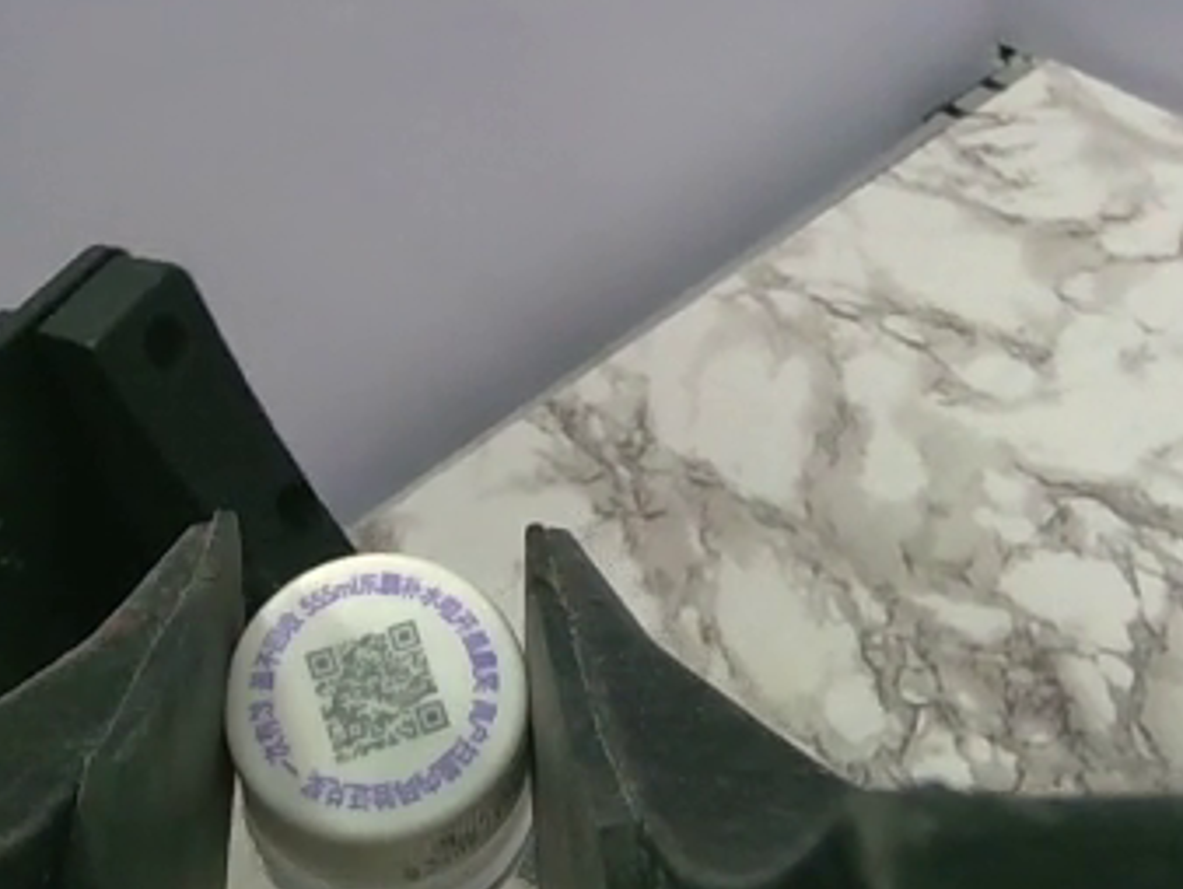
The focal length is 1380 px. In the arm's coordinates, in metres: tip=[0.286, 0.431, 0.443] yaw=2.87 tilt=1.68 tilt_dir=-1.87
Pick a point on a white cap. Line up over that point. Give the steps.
White cap: at (376, 712)
Spot straight below the gripper: below the picture
Error right in the picture ≈ 0.001 m
Error up in the picture ≈ -0.023 m (measured in the arm's xy plane; from this camera angle, the point appears above the landing spot)
Picture right, in the arm's axes = (cos(yaw), sin(yaw)) = (cos(2.87), sin(2.87)) = (-0.963, 0.268)
Picture up, in the arm's axes = (-sin(yaw), cos(yaw)) = (-0.268, -0.963)
Move = error right * picture right + error up * picture up = 0.001 * (-0.963, 0.268) + (-0.023) * (-0.268, -0.963) = (0.005, 0.022) m
New position = tip + move = (0.286, 0.431) + (0.005, 0.022) = (0.291, 0.453) m
Distance to move = sqrt(0.005^2 + 0.022^2) = 0.023 m
Lined up already (within 0.02 m)? 0.023 >= 0.02, so no
